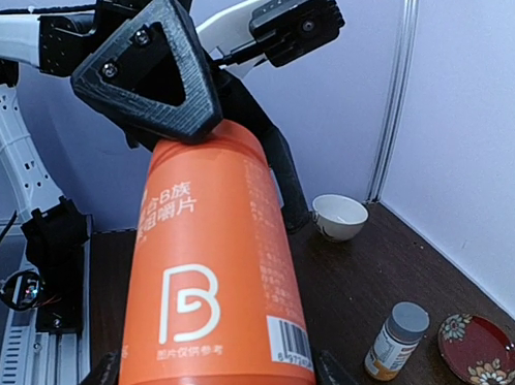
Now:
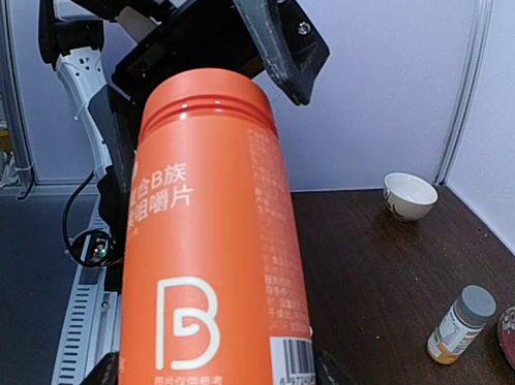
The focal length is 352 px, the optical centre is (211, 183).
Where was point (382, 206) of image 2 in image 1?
[312, 229]
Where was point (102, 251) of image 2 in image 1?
[34, 292]
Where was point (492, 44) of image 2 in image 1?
[417, 60]
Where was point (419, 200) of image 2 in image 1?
[349, 220]
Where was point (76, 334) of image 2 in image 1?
[10, 377]
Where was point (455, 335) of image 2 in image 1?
[390, 353]
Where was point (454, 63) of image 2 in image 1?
[380, 81]
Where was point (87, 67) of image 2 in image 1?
[4, 106]
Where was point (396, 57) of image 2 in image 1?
[319, 80]
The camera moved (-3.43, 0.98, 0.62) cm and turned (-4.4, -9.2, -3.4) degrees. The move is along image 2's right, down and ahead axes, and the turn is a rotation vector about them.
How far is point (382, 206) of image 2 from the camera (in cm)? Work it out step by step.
Same point in image 1: (312, 229)
Lens distortion: too large to triangulate
Depth by eye ≈ 67.4 cm
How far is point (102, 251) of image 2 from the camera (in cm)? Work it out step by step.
Same point in image 1: (34, 292)
Lens distortion: too large to triangulate
Depth by eye ≈ 54.0 cm
